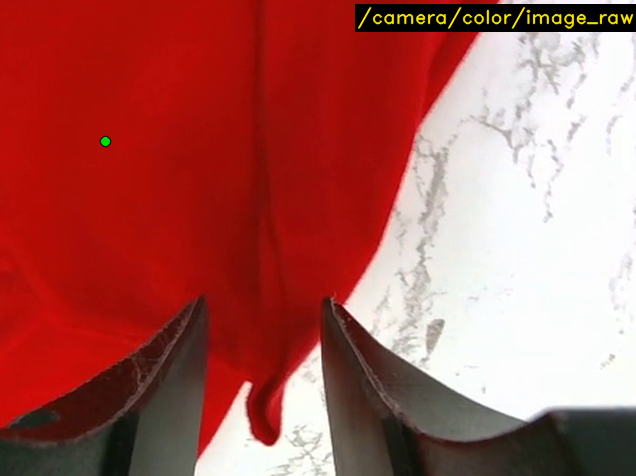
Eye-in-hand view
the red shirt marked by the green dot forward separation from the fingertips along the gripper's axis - 4cm
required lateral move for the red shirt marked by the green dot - left
